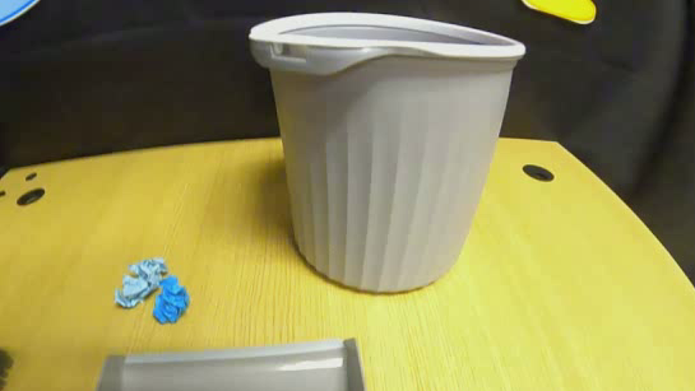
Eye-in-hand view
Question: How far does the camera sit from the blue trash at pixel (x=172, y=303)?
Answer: It's roughly 32.7 cm from the lens.

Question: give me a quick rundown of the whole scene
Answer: A grey ribbed bin stands on a light wood-look table with two crumpled blue pieces lying to its left. Part of a grey object shows at the bottom edge, and the background is dark with bits of blue and yellow at the top corners.

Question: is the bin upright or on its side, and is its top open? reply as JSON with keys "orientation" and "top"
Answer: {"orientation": "upright", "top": "open"}

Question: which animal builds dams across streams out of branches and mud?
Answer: The beaver

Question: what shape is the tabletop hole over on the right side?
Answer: Round, looks oval from this angle

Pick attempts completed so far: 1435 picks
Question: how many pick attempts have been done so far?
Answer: 1435 picks

